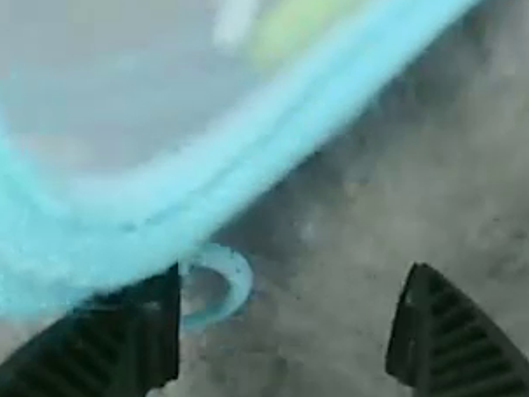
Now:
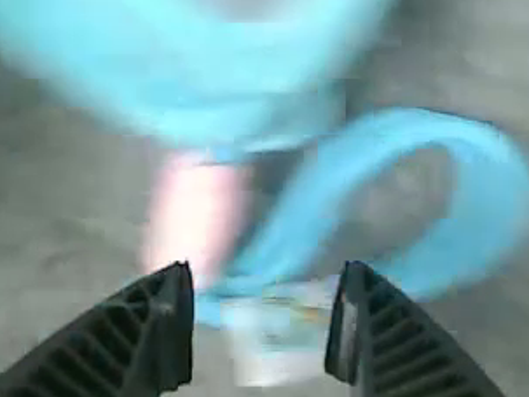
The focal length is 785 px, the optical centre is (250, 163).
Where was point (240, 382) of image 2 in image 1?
hidden
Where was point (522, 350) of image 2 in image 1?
hidden
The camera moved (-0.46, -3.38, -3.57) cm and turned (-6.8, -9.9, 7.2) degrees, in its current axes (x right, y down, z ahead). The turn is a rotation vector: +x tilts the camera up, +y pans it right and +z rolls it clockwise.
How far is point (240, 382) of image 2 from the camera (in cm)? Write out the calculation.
Same point in image 1: hidden, so can't triangulate
Depth by eye ≈ 19.5 cm
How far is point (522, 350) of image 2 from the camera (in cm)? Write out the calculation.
Same point in image 1: hidden, so can't triangulate
Depth by eye ≈ 19.6 cm
